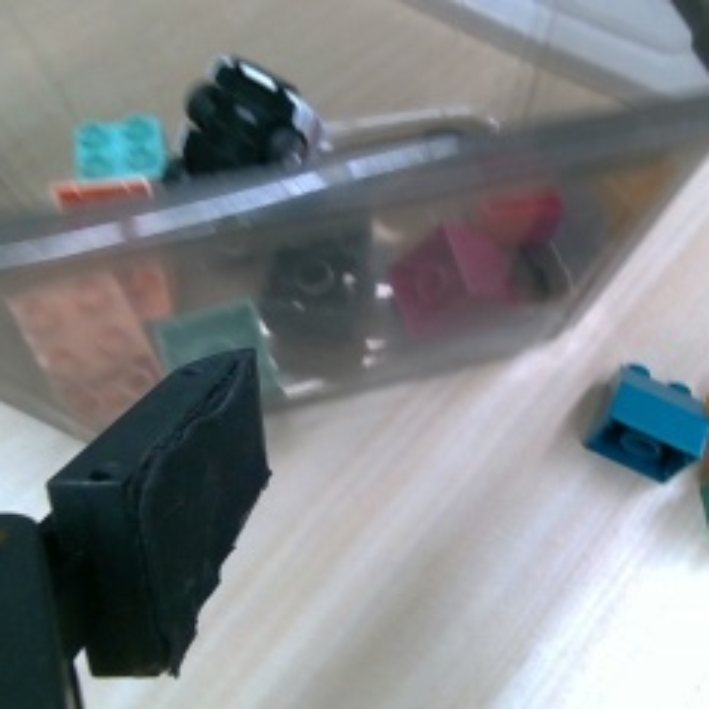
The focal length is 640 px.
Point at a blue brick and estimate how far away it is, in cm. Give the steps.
Position in the image: (651, 423)
Opposite edges: (609, 402), (704, 450)
Span in pixels = sqrt((704 - 609)^2 + (450 - 402)^2) = 106 px
Actual span ≈ 3.3 cm
Distance from the camera = focal length * actual span / span in pixels = 640 * 3.3 / 106 = 19.9 cm
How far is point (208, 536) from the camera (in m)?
0.079
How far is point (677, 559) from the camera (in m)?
0.217
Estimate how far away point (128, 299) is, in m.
0.138
